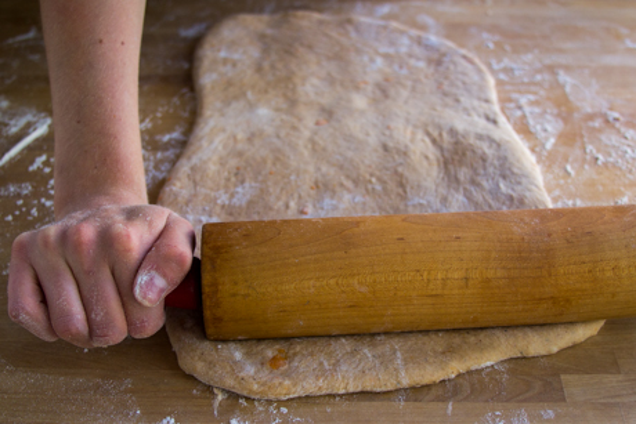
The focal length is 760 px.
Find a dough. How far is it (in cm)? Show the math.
Pixel: (347, 162)
Endpoints: (306, 13), (397, 386)
Apparent size = √((397 − 306)² + (386 − 13)²) = 384 px
Physical size ≈ 33.8 cm
Depth = focal length × physical size ÷ apparent size = 760 × 33.8 ÷ 384 = 66.9 cm
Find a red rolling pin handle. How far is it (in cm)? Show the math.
Pixel: (187, 290)
Endpoints: (179, 307), (199, 260)
Apparent size = √((199 − 179)² + (307 − 260)²) = 51 px
Physical size ≈ 3.4 cm
Depth = focal length × physical size ÷ apparent size = 760 × 3.4 ÷ 51 = 50.7 cm
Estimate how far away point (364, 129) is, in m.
0.693
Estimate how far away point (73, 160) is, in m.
0.572
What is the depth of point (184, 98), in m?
0.775
